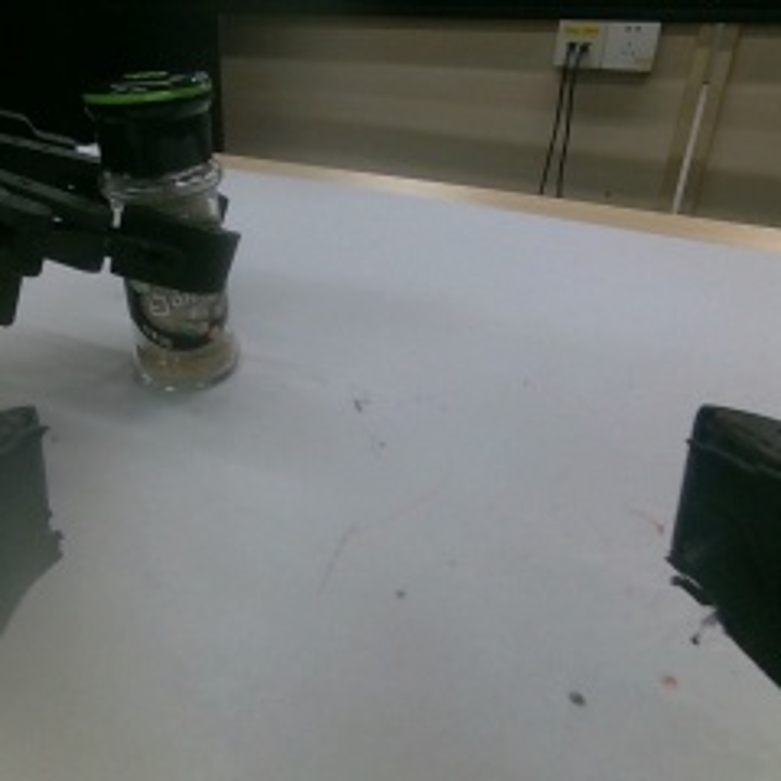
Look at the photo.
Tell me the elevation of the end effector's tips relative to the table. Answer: Around 76 millimetres
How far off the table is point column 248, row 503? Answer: Around 0 millimetres
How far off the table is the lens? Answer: Around 140 millimetres
